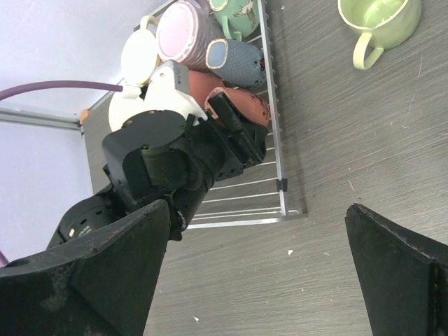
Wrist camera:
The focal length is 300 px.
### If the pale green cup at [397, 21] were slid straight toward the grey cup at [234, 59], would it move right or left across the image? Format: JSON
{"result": "left"}

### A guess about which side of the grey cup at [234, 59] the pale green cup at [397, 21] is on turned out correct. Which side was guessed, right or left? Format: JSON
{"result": "right"}

